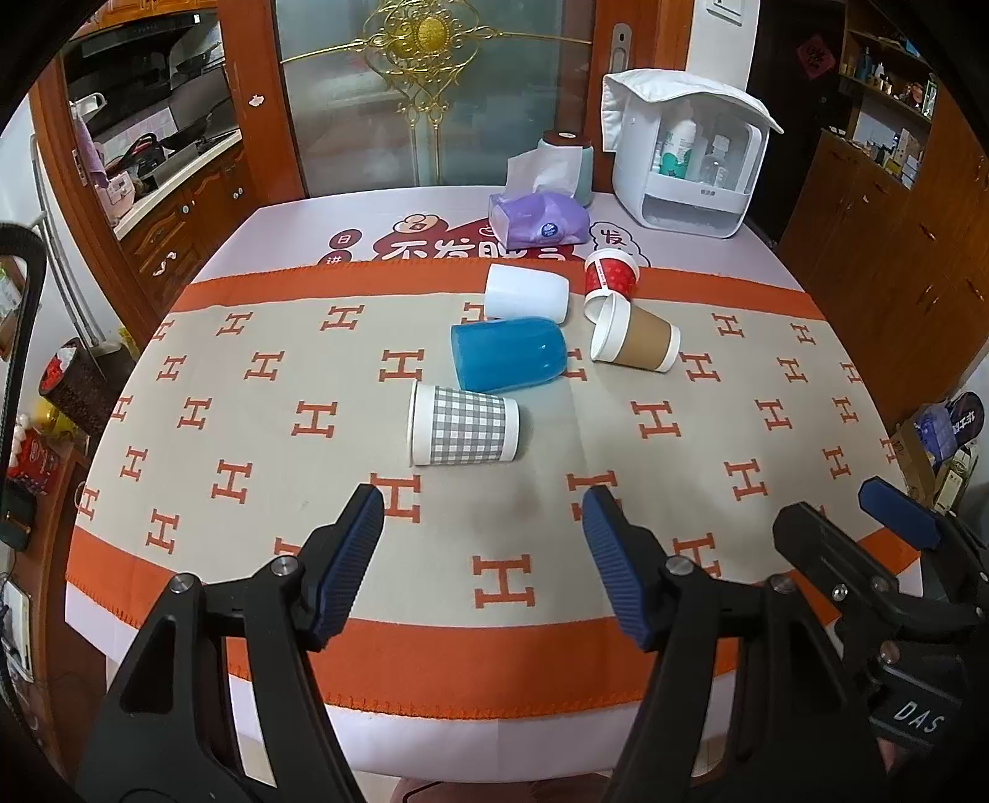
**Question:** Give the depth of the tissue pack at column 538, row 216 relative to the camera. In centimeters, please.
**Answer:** About 52.7 cm.

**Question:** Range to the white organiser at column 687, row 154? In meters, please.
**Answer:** About 0.508 m.

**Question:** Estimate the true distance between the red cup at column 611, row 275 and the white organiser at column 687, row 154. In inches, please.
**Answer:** About 14.0 in.

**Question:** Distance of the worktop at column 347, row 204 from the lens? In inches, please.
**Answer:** About 26.5 in.

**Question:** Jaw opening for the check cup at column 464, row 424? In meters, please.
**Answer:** About 0.062 m.

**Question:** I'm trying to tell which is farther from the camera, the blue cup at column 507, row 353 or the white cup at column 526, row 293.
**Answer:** The white cup.

